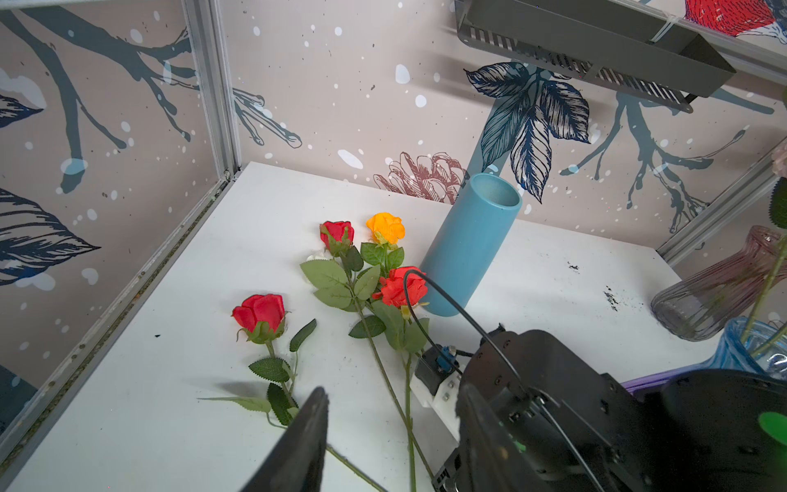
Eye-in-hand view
Which horizontal direction in the image must a gripper holding the blue vase @ (479, 221) go to deliver it to the pink vase @ (695, 306), right or left?
(1) right
(2) left
Answer: 1
Which side of the pink vase @ (695, 306) is the midpoint between the blue vase @ (479, 221) and the pink vase @ (695, 306), right or left?
(1) right
(2) left
Answer: 2
If the pink vase @ (695, 306) and the red rose @ (260, 308) swapped places, would the pink vase @ (695, 306) look bigger to the camera afterward?
(1) yes
(2) no
Answer: 1
